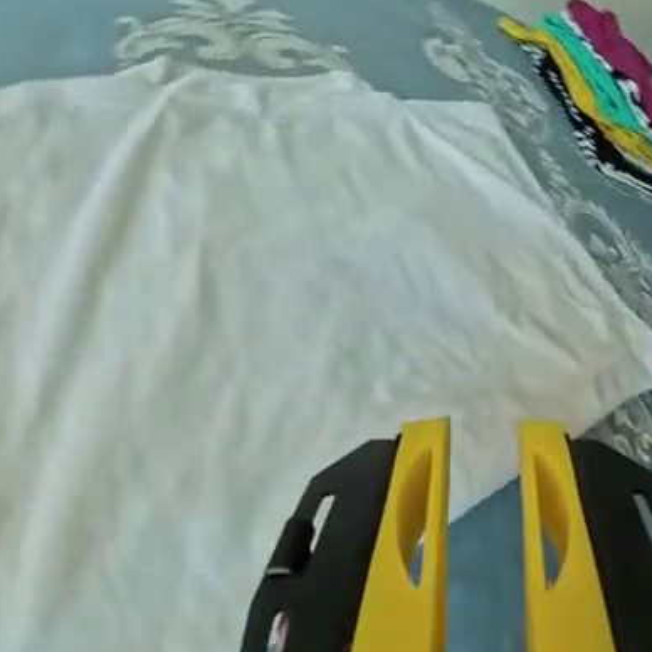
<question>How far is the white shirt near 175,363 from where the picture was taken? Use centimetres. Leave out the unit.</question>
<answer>23.7</answer>
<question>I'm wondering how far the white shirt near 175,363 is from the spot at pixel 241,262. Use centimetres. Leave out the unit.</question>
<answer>7.4</answer>
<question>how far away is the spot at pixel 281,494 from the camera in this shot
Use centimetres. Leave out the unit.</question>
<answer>21.9</answer>
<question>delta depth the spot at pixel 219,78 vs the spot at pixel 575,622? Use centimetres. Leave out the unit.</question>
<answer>30.5</answer>
